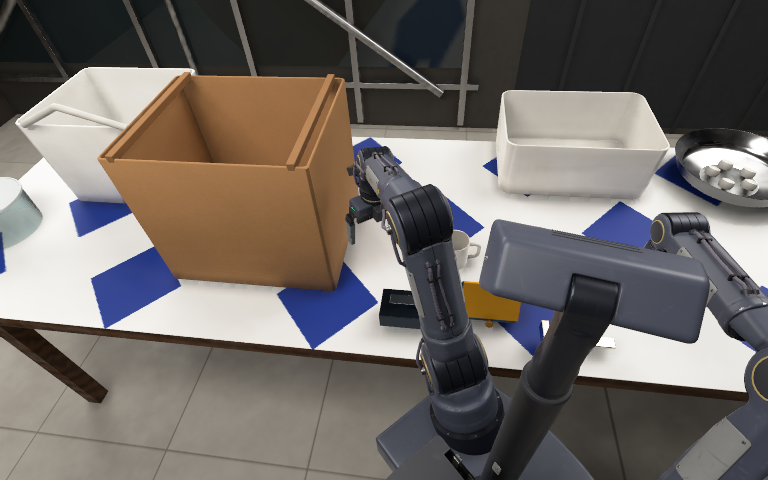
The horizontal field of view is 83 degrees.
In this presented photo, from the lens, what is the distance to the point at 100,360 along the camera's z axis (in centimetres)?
207.3

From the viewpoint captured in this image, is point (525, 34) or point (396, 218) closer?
point (396, 218)

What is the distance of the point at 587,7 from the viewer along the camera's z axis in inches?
100.83

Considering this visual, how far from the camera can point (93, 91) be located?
1688 mm

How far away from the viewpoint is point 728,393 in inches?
40.96

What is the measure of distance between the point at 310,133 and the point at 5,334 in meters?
1.35

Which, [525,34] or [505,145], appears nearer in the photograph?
[505,145]

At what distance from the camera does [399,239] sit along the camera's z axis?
0.67m

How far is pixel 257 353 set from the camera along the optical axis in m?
2.06

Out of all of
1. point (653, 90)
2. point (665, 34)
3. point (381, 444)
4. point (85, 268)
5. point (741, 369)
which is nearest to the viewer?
point (381, 444)

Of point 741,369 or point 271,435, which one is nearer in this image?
point 741,369

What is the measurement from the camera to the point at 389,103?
10.501 ft

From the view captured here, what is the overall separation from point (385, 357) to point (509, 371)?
32.0 cm

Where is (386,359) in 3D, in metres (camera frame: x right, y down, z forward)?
(0.007, 0.318, 1.149)

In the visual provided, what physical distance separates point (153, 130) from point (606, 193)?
4.726 ft

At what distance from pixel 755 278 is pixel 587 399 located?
838 mm

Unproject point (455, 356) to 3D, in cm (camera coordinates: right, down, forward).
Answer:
(13.2, 21.6, 80.0)

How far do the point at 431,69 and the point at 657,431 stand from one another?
2.42 m

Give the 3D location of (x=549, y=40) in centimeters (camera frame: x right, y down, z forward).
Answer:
(104.3, -125.8, 272.4)

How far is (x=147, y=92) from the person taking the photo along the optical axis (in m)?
1.69

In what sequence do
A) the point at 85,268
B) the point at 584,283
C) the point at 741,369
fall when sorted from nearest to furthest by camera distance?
the point at 584,283 < the point at 741,369 < the point at 85,268

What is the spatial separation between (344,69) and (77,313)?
2358mm

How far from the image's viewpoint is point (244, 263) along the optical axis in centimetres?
124.1
